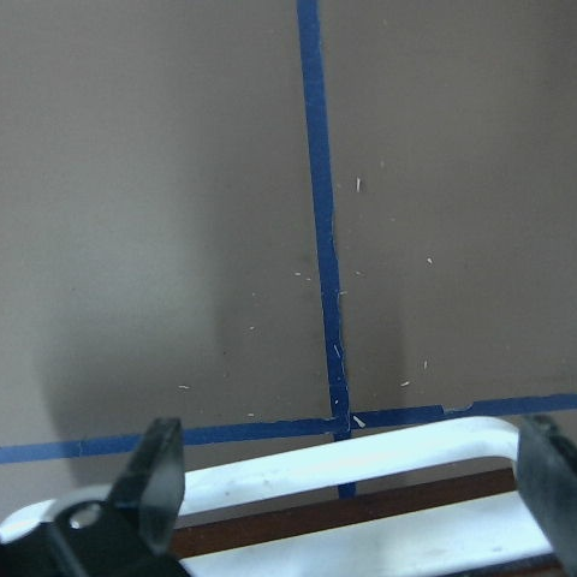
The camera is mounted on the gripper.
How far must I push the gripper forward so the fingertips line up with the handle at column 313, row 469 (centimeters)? Roughly 1.0 centimeters.
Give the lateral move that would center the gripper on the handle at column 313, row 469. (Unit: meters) 0.011 meters to the left, roughly.
